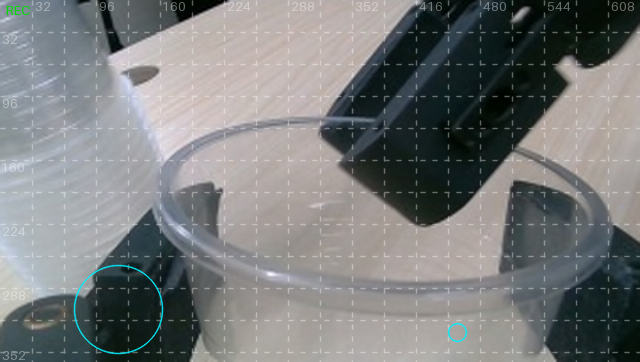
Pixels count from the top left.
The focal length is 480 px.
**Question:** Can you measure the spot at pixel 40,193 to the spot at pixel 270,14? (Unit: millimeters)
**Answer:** The direct distance between the spot at pixel 40,193 and the spot at pixel 270,14 works out to 429 millimetres.

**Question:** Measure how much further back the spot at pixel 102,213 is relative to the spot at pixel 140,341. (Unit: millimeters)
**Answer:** Behind the spot at pixel 140,341, at a greater camera distance, sits the spot at pixel 102,213, by 101 millimetres.

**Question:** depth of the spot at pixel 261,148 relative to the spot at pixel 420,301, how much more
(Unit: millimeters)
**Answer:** Along the optical axis, the spot at pixel 261,148 is offset behind the spot at pixel 420,301 by 51 millimetres.

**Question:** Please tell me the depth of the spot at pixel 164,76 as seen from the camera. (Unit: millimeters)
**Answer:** The camera depth at the spot at pixel 164,76 is 436 millimetres.

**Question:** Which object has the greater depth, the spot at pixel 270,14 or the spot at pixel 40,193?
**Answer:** From the camera's viewpoint, the farther of the spot at pixel 270,14 and the spot at pixel 40,193 is the spot at pixel 270,14.

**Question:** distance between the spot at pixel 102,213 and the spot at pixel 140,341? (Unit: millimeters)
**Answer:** As the crow flies, the spot at pixel 102,213 to the spot at pixel 140,341 is 114 millimetres.

